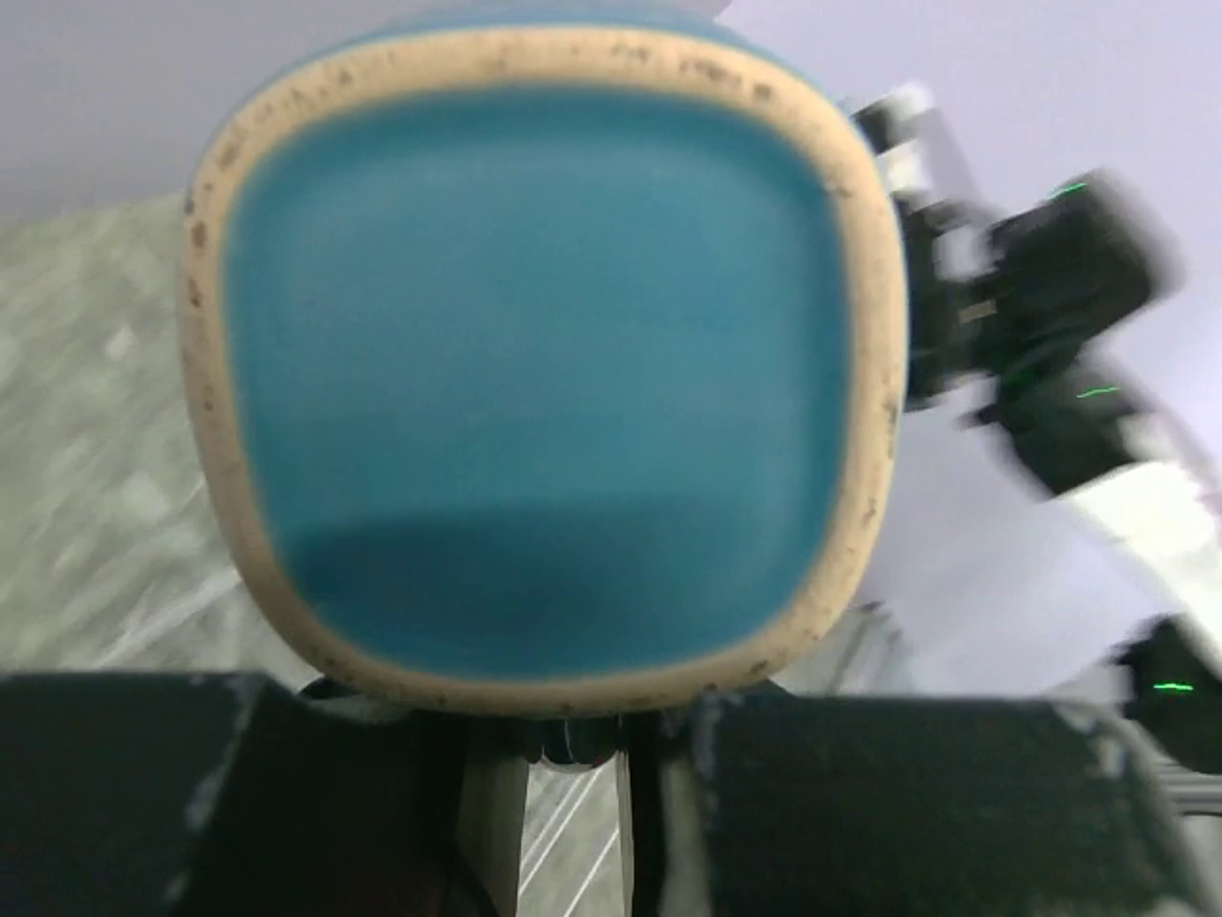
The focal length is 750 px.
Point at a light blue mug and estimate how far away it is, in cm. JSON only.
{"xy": [545, 310], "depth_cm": 5.1}
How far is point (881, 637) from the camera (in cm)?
97.4
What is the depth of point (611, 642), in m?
0.057
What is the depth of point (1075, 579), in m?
0.853
